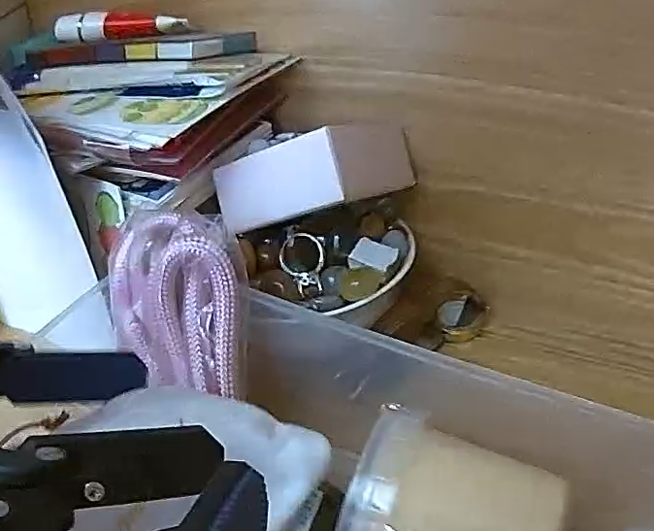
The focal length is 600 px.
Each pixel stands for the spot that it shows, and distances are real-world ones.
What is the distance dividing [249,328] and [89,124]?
0.121m

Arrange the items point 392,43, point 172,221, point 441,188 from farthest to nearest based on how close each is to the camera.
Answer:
point 441,188 > point 392,43 > point 172,221

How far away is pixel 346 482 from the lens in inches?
7.32

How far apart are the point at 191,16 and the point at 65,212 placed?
14.2 cm

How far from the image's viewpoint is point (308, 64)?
1.023 feet

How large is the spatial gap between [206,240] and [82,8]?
25.7 cm

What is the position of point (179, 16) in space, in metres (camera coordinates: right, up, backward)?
(-0.095, 0.149, -0.337)

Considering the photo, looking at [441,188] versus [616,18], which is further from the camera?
[441,188]

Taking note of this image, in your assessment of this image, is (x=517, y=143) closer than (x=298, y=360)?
No

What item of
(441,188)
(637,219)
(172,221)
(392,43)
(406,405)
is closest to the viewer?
(406,405)

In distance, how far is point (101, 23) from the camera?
314 mm

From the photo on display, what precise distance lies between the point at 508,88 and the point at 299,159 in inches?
4.05

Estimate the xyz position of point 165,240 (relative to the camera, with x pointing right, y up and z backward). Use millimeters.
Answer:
(-66, 11, -236)

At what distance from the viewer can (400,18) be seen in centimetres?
27.4

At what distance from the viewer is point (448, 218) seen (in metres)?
0.316

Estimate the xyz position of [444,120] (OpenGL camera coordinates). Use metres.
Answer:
(0.057, 0.073, -0.290)

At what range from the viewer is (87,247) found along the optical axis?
0.964ft

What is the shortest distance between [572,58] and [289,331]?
0.559 ft

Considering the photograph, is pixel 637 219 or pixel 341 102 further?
pixel 341 102

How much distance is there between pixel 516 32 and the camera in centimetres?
24.9

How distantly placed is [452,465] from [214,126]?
192mm

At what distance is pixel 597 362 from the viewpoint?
0.292m

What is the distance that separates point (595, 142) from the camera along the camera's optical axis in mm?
255
